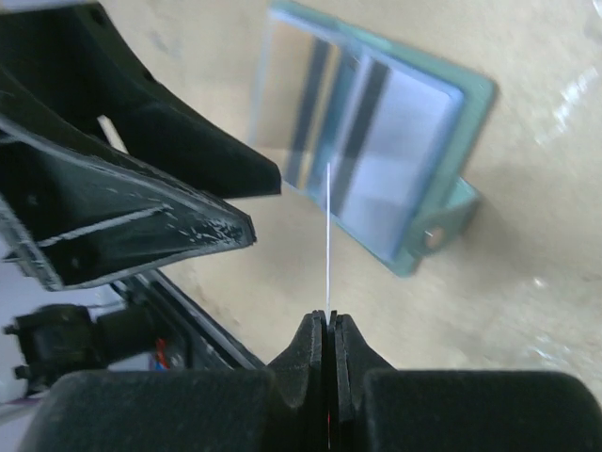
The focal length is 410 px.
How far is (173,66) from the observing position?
0.394 meters

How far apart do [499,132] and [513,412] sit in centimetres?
16.1

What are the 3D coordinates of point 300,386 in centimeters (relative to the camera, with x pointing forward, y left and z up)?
(7.9, 0.0, -3.1)

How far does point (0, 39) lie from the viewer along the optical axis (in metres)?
0.164

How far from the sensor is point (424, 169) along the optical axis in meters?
0.188

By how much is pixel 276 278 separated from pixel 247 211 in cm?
5.9

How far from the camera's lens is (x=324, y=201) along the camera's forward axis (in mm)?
246

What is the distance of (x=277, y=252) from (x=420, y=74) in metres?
0.173

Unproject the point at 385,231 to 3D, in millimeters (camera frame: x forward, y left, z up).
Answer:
(213, -45, -3)

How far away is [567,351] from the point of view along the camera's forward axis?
0.158 m

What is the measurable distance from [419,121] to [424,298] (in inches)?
3.57

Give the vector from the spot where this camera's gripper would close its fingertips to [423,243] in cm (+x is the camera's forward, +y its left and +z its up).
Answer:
(5.0, -5.0, 2.9)

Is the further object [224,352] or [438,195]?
[224,352]

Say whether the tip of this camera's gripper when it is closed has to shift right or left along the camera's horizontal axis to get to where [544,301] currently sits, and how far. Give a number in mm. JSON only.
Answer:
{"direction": "right", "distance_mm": 92}

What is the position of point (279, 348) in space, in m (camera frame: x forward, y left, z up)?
(0.332, 0.017, -0.099)

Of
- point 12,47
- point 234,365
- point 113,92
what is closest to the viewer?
point 12,47

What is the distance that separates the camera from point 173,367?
49.7 cm

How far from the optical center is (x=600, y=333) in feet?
0.483

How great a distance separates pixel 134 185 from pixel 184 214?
21 millimetres

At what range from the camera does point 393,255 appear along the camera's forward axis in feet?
0.701

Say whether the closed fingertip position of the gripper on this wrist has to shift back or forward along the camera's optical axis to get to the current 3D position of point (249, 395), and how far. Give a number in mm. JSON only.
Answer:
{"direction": "back", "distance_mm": 105}

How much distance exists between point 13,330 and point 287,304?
0.312 meters

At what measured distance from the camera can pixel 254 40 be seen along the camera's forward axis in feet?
0.950

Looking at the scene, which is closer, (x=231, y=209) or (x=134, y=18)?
(x=231, y=209)

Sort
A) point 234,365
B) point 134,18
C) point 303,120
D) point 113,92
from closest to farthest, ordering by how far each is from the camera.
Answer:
point 113,92
point 303,120
point 234,365
point 134,18

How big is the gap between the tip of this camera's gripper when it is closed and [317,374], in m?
0.058

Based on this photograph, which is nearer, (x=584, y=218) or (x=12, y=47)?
(x=584, y=218)
